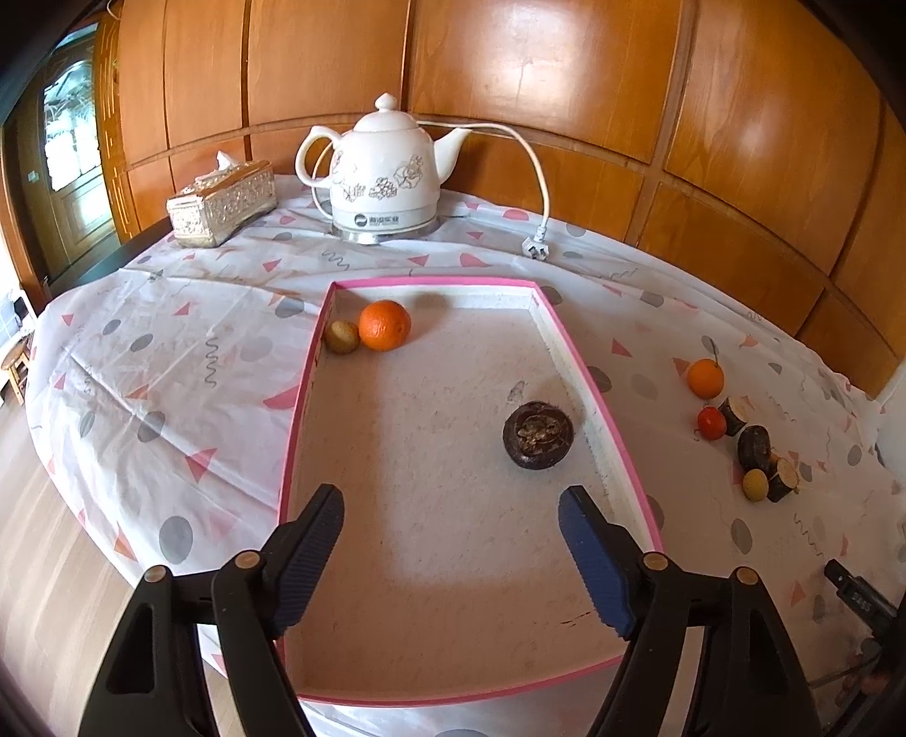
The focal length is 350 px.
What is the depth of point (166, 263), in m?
0.37
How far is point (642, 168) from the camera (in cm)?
35.4
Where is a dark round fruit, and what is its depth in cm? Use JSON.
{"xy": [539, 436], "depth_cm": 19.3}
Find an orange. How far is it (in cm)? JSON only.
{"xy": [385, 323], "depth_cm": 23.8}
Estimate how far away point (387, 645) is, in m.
0.13
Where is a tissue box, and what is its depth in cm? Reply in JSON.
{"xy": [212, 208], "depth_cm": 36.6}
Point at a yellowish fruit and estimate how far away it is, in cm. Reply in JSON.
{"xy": [341, 336], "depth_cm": 24.3}
